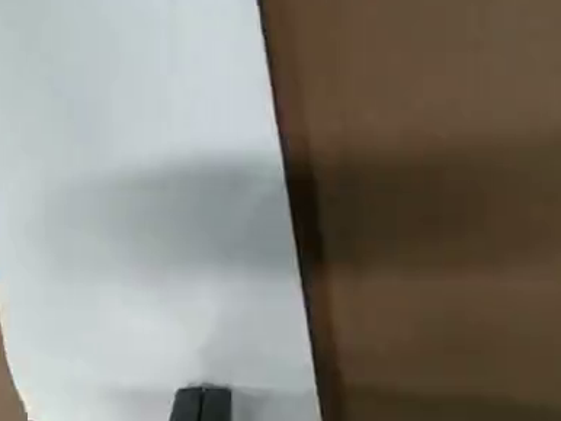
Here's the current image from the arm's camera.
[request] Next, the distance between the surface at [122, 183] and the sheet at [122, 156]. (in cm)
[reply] Roughly 0.8cm.
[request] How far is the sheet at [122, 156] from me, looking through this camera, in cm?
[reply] Its depth is about 15.9cm.
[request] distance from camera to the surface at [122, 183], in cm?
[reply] That's 16.1cm.
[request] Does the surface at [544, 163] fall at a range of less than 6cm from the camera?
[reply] No
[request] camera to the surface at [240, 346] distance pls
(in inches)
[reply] The depth is 6.1in.
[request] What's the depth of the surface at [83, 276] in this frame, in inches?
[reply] It's roughly 7.0in from the lens.
